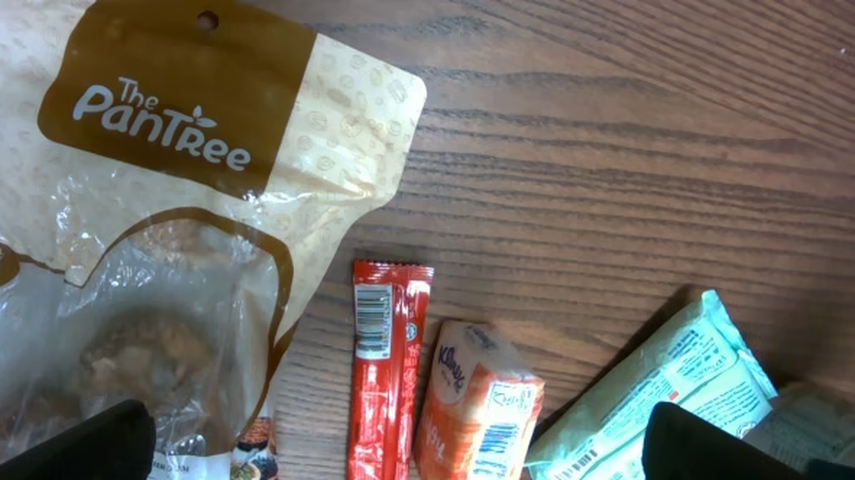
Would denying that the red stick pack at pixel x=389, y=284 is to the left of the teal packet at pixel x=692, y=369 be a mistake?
yes

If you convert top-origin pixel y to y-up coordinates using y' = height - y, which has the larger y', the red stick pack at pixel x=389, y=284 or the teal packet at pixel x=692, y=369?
the red stick pack

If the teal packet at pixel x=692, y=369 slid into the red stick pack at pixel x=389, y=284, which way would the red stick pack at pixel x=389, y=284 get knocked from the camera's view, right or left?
left

